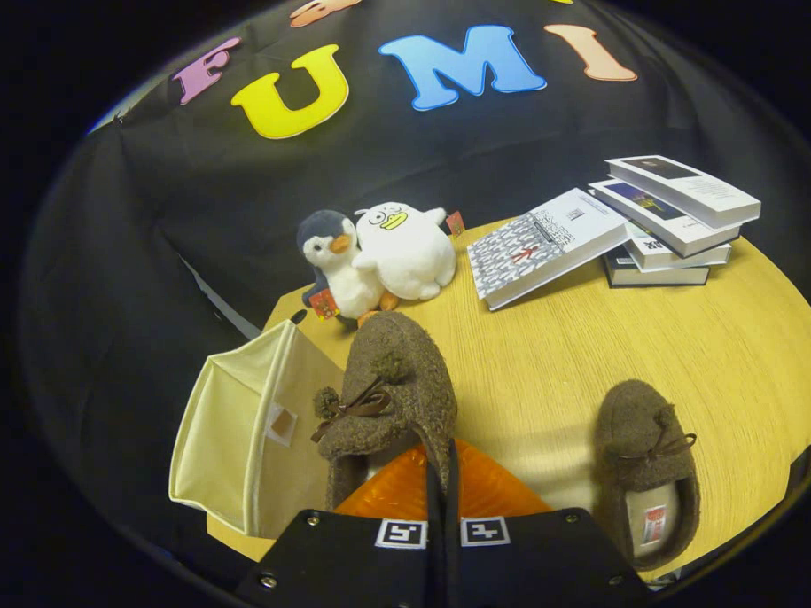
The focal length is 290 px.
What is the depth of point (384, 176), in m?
0.62
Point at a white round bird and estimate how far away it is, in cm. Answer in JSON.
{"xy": [404, 241], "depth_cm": 43.5}
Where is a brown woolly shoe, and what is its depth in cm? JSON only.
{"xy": [644, 463], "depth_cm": 16.4}
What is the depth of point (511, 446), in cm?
28.1
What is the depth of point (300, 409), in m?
0.24
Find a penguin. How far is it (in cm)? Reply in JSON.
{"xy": [325, 232], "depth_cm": 40.1}
